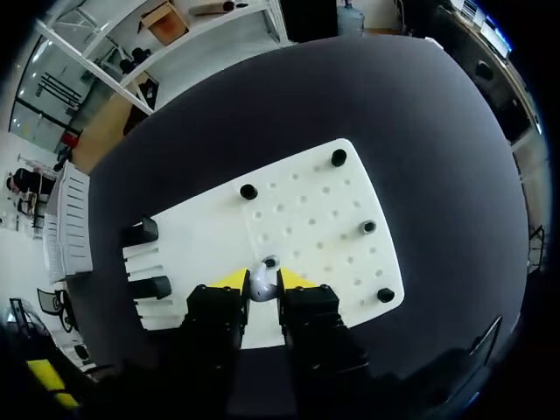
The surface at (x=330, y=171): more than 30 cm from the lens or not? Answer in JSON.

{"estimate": false}

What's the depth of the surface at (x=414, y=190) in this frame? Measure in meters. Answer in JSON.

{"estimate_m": 0.133}

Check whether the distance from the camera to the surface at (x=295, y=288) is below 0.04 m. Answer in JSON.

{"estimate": false}

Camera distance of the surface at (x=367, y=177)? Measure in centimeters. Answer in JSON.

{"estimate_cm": 14.1}

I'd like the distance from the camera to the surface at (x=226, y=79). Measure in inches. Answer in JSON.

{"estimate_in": 8.2}

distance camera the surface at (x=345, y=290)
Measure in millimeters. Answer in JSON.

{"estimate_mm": 129}

